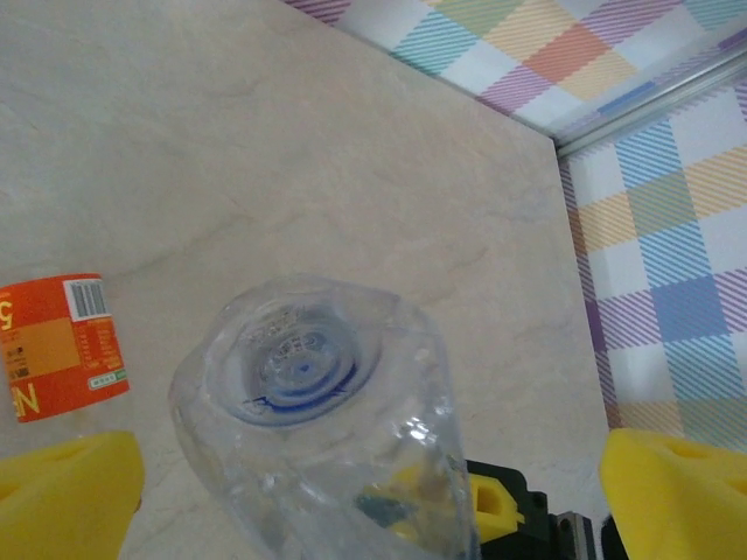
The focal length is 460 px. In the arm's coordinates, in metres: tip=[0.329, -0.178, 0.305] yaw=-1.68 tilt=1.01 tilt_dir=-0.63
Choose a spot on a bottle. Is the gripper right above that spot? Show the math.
Bottle: at (63, 373)
Spot straight below the gripper: (102, 459)
Gap right in the image ~ -0.037 m
Gap up in the image ~ 0.044 m
Image right, in the arm's axes = (cos(yaw), sin(yaw)) = (cos(-1.68), sin(-1.68)) = (-0.109, -0.994)
Image up, in the arm's axes = (-sin(yaw), cos(yaw)) = (0.994, -0.109)
Move = gap right * image right + gap up * image up = -0.037 * (-0.109, -0.994) + 0.044 * (0.994, -0.109) = (0.048, 0.032) m
New position = tip + move = (0.329, -0.178) + (0.048, 0.032) = (0.377, -0.146) m
Distance to move = sqrt(0.048**2 + 0.032**2) = 0.058 m
Lined up (within 0.02 m)? 0.058 >= 0.02, so no
